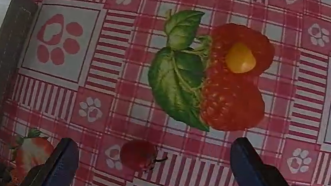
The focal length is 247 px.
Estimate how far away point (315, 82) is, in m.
0.149
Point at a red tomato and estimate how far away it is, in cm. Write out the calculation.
Position in the image: (138, 155)
Edges: (131, 140), (150, 170)
Size in pixels = √((150 - 131)² + (170 - 140)²) = 36 px
Real size ≈ 2.2 cm
Distance from the camera = focal length · real size / size in pixels = 247 · 2.2 / 36 = 15.1 cm
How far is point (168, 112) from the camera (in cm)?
16.6
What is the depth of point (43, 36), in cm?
19.5
